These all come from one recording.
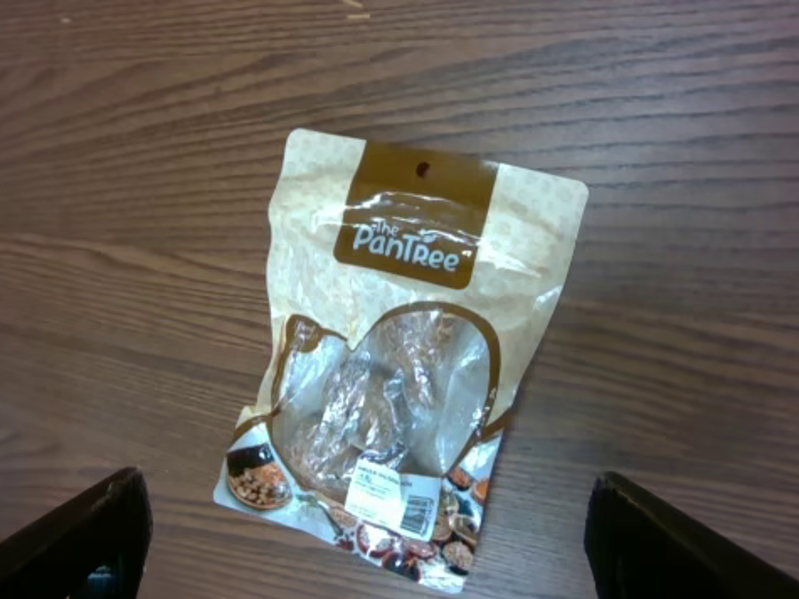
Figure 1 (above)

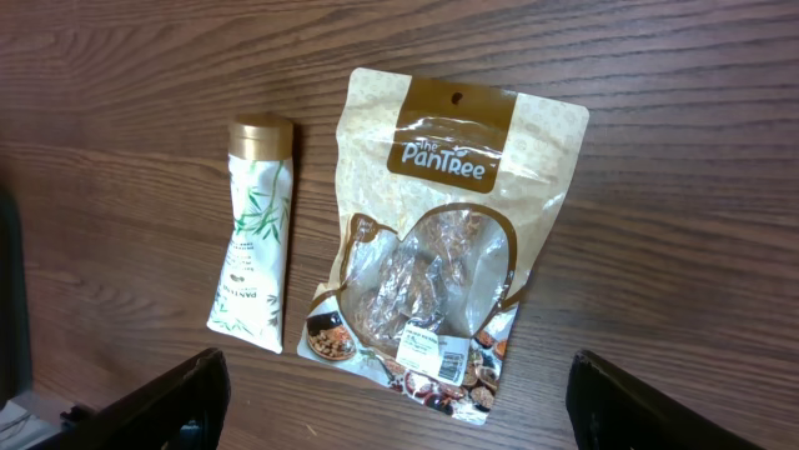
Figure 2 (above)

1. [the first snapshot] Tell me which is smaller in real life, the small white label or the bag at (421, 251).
the small white label
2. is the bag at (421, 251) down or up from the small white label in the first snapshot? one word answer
up
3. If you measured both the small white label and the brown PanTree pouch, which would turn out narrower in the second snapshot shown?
the small white label
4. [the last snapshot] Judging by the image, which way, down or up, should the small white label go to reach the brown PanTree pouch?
up
